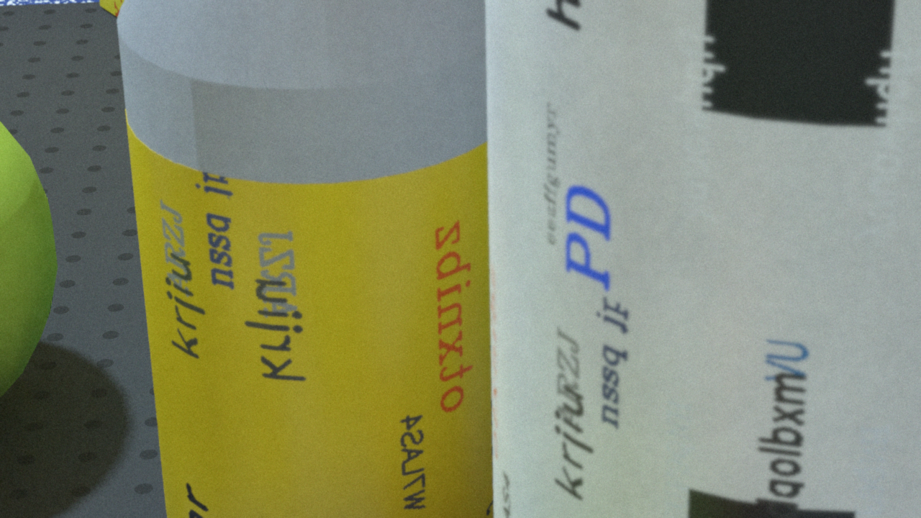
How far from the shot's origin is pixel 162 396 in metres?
0.362

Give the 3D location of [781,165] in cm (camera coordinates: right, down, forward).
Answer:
(3.5, -1.0, 23.5)

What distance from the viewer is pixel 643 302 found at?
25.2cm

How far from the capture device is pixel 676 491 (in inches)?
10.25

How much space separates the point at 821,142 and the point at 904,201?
11mm

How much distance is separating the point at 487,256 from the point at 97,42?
0.298 meters

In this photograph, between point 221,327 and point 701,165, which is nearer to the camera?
point 701,165

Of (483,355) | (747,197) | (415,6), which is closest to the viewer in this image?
(747,197)

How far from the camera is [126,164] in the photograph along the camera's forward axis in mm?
545

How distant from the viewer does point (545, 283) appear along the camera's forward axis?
26.4 cm

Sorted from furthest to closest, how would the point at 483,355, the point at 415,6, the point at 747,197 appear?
the point at 483,355
the point at 415,6
the point at 747,197

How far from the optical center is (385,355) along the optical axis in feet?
1.115

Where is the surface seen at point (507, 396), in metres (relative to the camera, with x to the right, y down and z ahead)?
(0.006, 0.018, 0.284)

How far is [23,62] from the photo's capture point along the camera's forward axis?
605 mm

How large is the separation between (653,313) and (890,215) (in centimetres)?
3.1

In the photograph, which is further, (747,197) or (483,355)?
(483,355)

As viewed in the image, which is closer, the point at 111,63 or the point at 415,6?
the point at 415,6

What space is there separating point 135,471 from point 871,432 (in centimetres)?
20.7

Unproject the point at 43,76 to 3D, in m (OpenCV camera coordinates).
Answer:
(-0.114, -0.050, 0.595)

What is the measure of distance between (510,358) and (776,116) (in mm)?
61

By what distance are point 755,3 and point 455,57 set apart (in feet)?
0.334

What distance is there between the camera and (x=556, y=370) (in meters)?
0.268

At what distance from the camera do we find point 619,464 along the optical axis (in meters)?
0.264
